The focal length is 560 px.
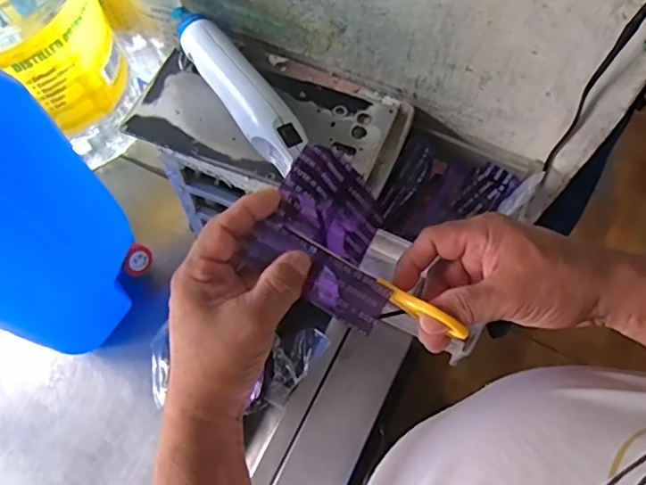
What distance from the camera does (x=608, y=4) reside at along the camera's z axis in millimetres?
375

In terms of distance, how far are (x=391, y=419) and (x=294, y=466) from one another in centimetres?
47.4

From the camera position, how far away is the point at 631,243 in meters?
1.36

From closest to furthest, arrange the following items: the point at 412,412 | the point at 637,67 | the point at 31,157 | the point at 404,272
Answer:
the point at 404,272 < the point at 637,67 < the point at 31,157 < the point at 412,412

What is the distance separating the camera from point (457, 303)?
1.107 feet

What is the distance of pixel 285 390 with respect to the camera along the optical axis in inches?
26.74

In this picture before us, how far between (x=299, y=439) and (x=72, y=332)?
0.930 ft

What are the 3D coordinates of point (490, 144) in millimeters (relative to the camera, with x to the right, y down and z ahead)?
(164, -96, 553)

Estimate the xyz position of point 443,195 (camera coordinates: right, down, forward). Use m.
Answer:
(0.119, -0.047, 0.560)

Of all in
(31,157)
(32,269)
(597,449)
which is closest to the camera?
(597,449)

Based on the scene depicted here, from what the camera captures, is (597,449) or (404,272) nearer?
(597,449)

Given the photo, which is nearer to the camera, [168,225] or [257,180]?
[257,180]

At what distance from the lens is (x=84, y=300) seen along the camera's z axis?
1.983 ft

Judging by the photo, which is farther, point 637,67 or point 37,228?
point 37,228

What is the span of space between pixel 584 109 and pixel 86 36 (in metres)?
0.52

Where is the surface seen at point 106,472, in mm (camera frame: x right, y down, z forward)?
(-248, 263, 644)

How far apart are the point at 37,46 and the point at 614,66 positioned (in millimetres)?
550

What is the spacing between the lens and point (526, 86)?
0.47m

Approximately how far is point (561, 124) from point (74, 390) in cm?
61.4

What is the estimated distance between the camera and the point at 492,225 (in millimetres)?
346

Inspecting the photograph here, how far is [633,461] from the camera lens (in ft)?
0.82

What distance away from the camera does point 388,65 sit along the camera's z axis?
525 mm

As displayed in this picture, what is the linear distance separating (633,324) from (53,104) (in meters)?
0.63
